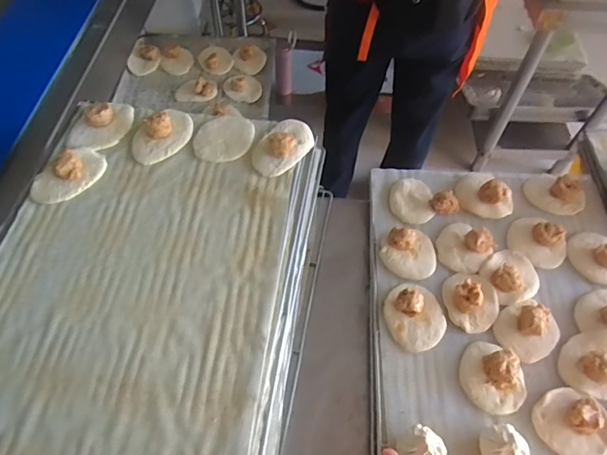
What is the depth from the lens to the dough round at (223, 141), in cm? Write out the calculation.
Edges: (193, 139), (254, 139)
True size across the line of sight ≈ 9.9 cm
Size in pixels = 254 - 193 = 61 px
Focal length ≈ 440 px
Depth = focal length * true size / size in pixels = 440 * 9.9 / 61 = 71.4 cm
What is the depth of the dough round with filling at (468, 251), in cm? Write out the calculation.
Edges: (435, 246), (495, 246)
True size across the line of sight ≈ 9.3 cm
Size in pixels = 495 - 435 = 60 px
Depth = focal length * true size / size in pixels = 440 * 9.3 / 60 = 68.2 cm
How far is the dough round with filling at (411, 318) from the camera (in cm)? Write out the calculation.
Edges: (414, 284), (414, 353)
True size across the line of sight ≈ 9.7 cm
Size in pixels = 353 - 284 = 69 px
Depth = focal length * true size / size in pixels = 440 * 9.7 / 69 = 61.9 cm
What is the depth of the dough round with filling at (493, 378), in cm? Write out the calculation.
Edges: (492, 343), (493, 415)
True size across the line of sight ≈ 9.4 cm
Size in pixels = sqrt((493 - 492)^2 + (415 - 343)^2) = 72 px
Depth = focal length * true size / size in pixels = 440 * 9.4 / 72 = 57.4 cm
